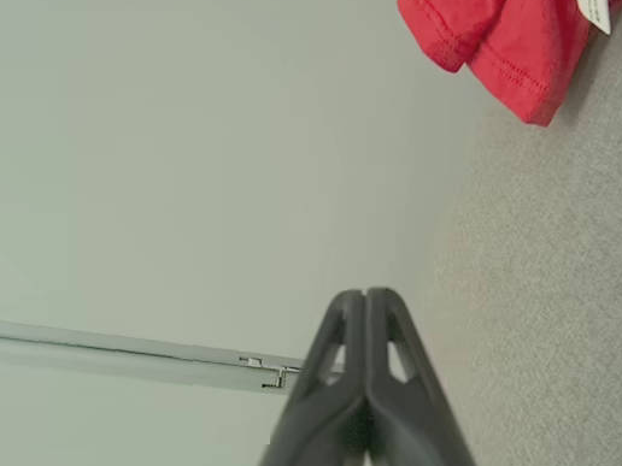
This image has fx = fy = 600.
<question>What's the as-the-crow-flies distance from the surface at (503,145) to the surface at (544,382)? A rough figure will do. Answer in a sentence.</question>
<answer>The 3D distance between the surface at (503,145) and the surface at (544,382) comes to 12 centimetres.</answer>
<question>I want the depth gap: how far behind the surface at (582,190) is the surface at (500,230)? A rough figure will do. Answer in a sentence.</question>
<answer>Along the optical axis, the surface at (500,230) is offset behind the surface at (582,190) by 6 centimetres.</answer>
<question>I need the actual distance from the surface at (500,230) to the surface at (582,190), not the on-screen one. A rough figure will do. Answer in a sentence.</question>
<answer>The straight-line distance between the surface at (500,230) and the surface at (582,190) is 6 centimetres.</answer>
